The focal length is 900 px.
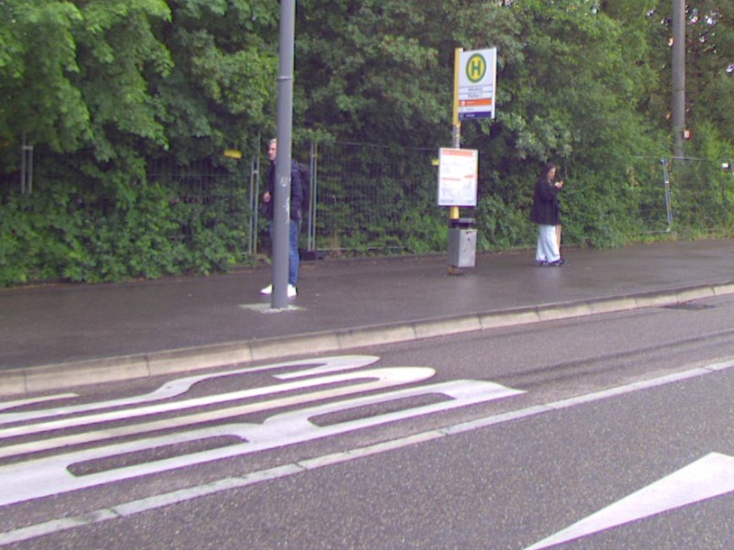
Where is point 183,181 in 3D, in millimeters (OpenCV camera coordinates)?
(-2877, -1422, 14201)

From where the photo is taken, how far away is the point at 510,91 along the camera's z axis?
16.9 metres

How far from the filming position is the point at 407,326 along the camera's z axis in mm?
9508

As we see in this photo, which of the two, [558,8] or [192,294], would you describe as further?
[558,8]

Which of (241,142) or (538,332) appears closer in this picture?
(538,332)

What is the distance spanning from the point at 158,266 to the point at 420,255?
5055 mm

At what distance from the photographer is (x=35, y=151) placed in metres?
12.7

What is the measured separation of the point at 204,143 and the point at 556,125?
323 inches

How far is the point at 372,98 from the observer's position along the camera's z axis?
573 inches

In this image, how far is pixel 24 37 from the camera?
9596mm

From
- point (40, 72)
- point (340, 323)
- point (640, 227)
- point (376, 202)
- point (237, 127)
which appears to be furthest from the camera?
point (640, 227)

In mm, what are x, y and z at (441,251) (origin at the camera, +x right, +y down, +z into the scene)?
(1369, -435, 16516)

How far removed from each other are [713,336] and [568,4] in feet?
34.0

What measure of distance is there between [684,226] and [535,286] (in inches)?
445

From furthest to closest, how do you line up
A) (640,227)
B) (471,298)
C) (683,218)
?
(683,218) → (640,227) → (471,298)

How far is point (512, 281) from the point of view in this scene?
12.6 m

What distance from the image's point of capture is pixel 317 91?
48.1 feet

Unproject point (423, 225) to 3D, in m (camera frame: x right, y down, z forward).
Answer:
(1.07, -0.89, 16.78)

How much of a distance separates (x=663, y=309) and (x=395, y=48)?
5683 mm

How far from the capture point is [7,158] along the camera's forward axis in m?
11.8

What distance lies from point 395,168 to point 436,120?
67.9 inches

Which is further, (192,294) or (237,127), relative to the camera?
(237,127)

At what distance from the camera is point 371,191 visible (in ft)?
54.1
